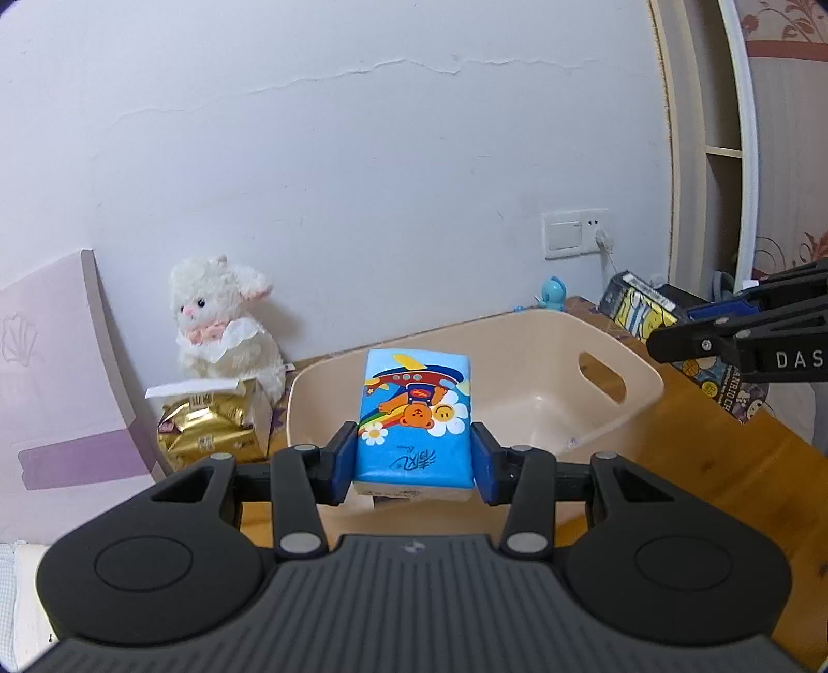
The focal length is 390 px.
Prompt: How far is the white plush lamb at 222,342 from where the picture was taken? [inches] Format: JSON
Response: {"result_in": 18.2}

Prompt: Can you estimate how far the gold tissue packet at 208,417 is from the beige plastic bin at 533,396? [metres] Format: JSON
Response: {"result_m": 0.397}

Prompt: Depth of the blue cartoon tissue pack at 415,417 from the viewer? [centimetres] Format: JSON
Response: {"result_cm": 14.4}

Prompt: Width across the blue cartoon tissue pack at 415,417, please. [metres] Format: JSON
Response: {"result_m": 0.042}

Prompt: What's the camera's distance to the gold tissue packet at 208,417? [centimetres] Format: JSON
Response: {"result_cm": 41.3}

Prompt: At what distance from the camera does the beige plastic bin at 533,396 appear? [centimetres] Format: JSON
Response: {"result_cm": 45.1}

